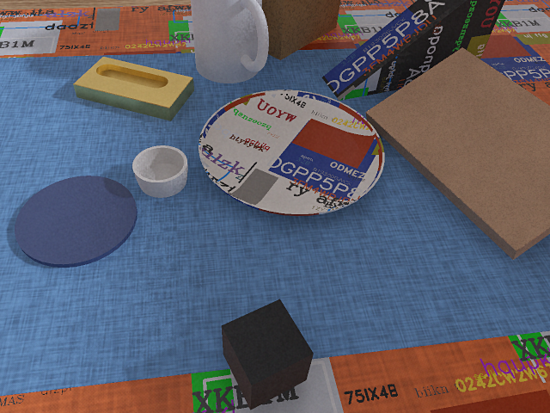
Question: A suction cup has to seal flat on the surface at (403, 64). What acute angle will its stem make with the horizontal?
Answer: About 0°

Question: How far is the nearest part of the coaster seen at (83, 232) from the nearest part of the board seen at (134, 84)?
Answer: About 3 in

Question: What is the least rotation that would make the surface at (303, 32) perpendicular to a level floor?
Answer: About 0°

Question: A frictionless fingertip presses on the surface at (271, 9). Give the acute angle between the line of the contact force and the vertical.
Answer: About 90°

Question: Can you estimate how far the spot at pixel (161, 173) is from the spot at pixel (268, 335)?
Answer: About 7 in

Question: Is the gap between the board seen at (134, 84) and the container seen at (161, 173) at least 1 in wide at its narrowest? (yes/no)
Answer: Yes

